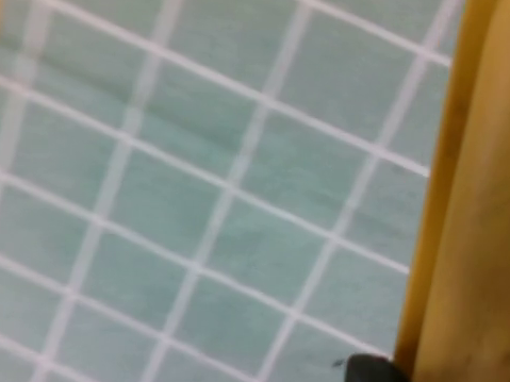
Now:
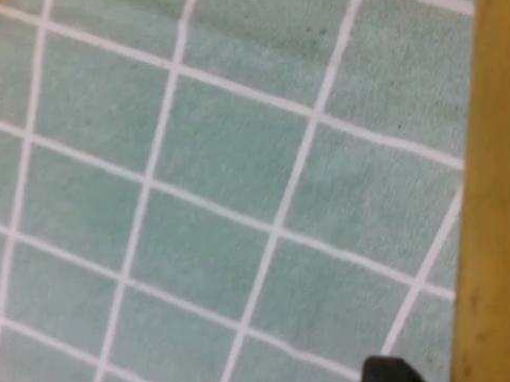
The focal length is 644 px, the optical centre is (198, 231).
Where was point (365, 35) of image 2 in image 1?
[271, 136]
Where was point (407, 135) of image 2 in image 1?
[295, 209]
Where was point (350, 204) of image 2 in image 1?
[252, 253]
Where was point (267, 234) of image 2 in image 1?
[188, 269]
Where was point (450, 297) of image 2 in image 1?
[318, 325]
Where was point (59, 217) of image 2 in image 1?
[19, 241]
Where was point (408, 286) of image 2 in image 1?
[288, 315]
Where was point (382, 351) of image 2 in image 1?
[266, 361]
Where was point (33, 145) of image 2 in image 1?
[4, 181]
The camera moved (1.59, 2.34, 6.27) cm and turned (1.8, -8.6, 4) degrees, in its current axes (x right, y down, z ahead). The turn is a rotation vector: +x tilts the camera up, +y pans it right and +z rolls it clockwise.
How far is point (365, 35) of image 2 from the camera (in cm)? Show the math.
Match in image 1: (271, 136)
Lens distortion: small
Without the rotation = (271, 136) rotated by (-1.8, 8.6, -4) degrees = (364, 146)
Shift in y = 146 - 35 = 111 px
Pixels from centre = 146 - 231 = -85 px
Depth = (focal length * move down - pixels from centre * move ahead) / shift = (644 * 2.34 - (-85) * 6.27) / 111 = (1506.96 - (-532.95)) / 111 = 2039.91 / 111 = 18.4 cm
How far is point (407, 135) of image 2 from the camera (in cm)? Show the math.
Match in image 1: (295, 209)
Lens distortion: small
Without the rotation = (295, 209) rotated by (-1.8, 8.6, -4) degrees = (396, 218)
Shift in y = 218 - 135 = 83 px
Pixels from centre = 218 - 231 = -13 px
Depth = (focal length * move down - pixels from centre * move ahead) / shift = (644 * 2.34 - (-13) * 6.27) / 83 = (1506.96 - (-81.51)) / 83 = 1588.47 / 83 = 19.1 cm
